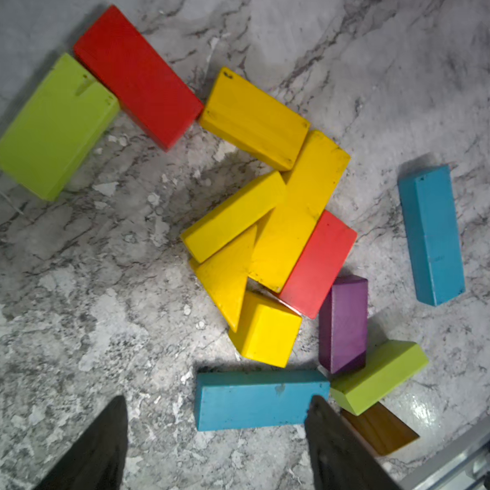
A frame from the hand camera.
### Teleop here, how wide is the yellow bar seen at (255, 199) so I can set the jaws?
17 mm

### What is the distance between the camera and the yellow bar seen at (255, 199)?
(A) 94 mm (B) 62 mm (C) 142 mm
(C) 142 mm

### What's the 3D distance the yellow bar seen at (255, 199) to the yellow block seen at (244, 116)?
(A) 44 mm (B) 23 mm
(A) 44 mm

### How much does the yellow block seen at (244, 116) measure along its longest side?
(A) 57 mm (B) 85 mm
(A) 57 mm

